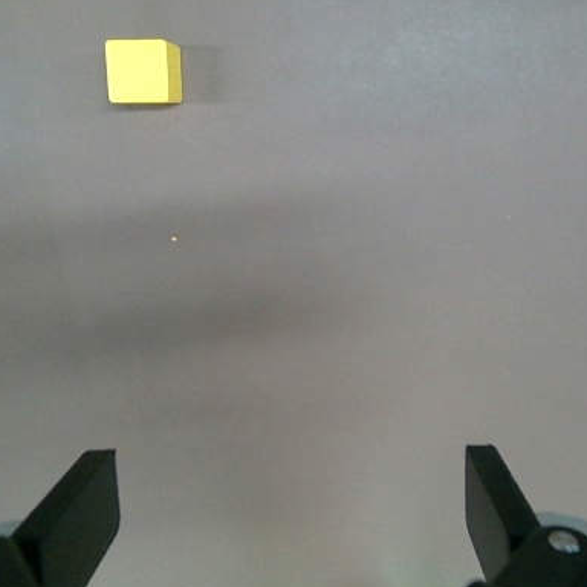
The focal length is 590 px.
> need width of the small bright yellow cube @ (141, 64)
about 0.059 metres
